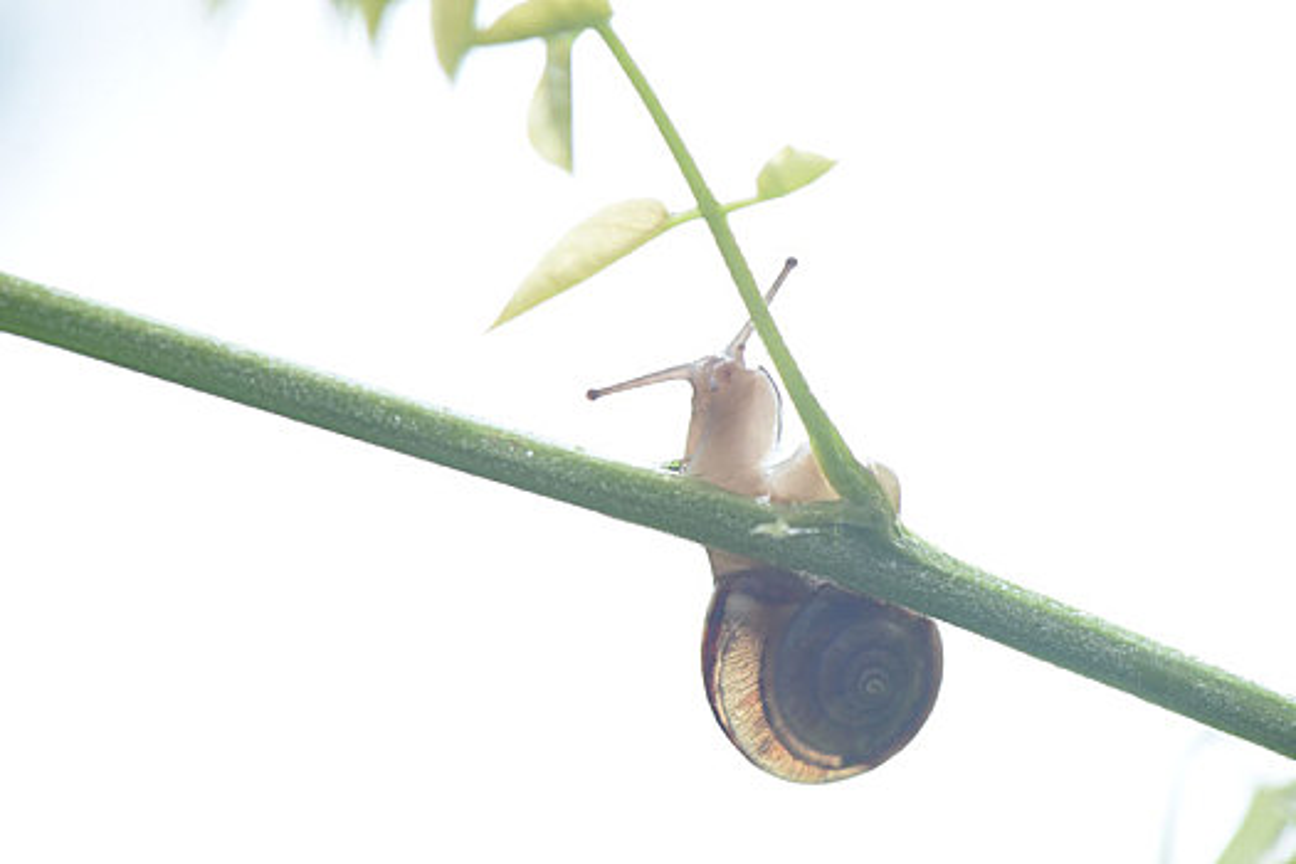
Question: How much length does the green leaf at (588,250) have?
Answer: Approx. 14 mm

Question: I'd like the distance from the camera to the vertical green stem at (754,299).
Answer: Approx. 155 mm

